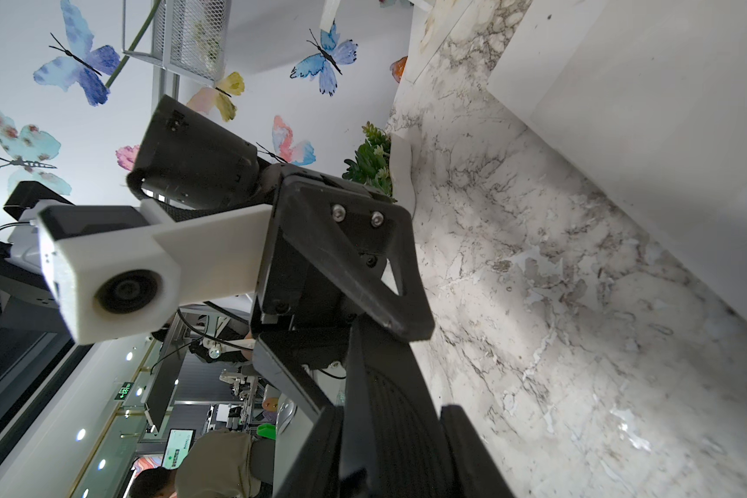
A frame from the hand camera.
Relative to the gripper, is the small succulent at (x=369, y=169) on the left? Yep.
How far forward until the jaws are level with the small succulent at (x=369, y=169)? Close to 34 cm.
